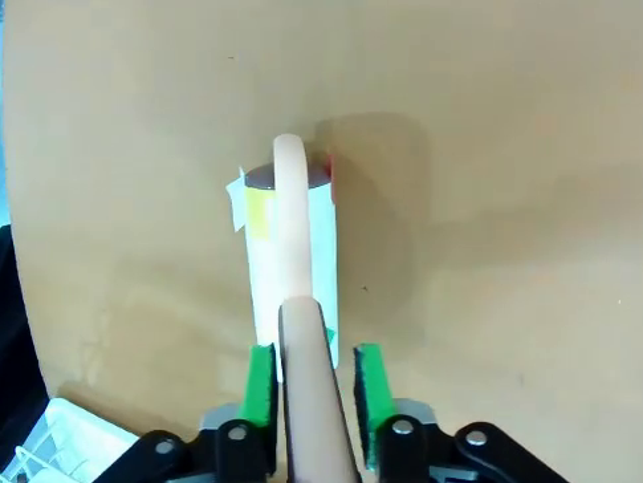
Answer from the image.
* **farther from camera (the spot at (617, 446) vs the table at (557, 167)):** the spot at (617, 446)
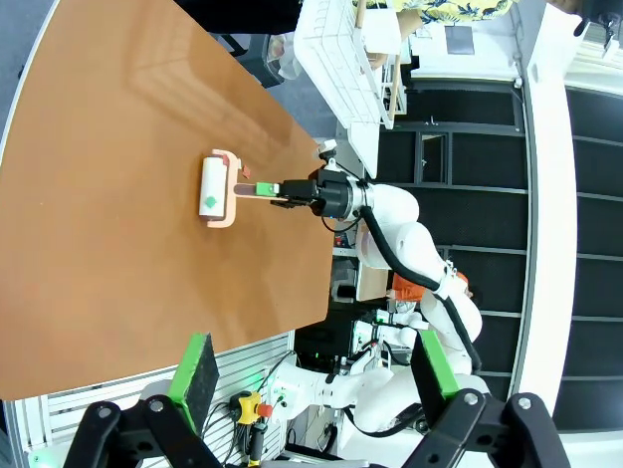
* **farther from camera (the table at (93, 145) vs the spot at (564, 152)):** the spot at (564, 152)
